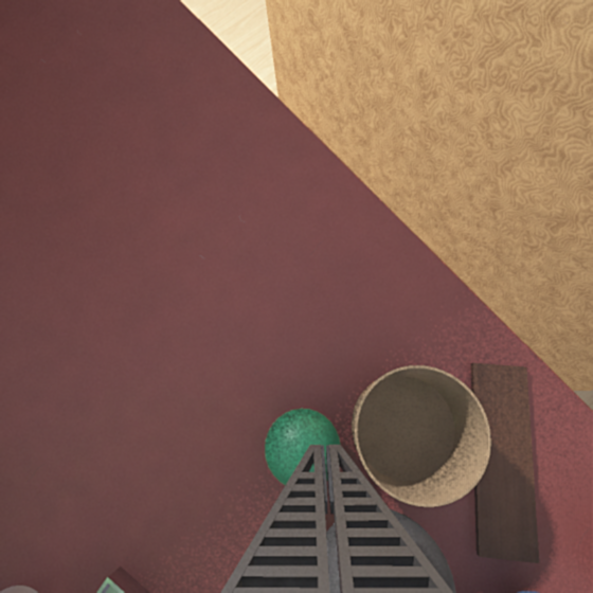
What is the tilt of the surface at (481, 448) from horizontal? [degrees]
87
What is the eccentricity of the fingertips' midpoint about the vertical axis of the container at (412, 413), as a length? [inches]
2.0
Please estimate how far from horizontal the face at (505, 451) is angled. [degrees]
0
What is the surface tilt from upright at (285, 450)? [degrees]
66
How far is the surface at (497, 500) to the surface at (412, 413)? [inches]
2.6
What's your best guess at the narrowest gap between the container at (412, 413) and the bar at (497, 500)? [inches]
0.4
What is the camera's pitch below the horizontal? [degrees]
75
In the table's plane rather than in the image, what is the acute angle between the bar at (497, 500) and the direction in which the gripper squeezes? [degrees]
85
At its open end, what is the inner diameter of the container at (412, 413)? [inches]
2.6
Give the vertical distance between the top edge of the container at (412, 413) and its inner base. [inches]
1.7
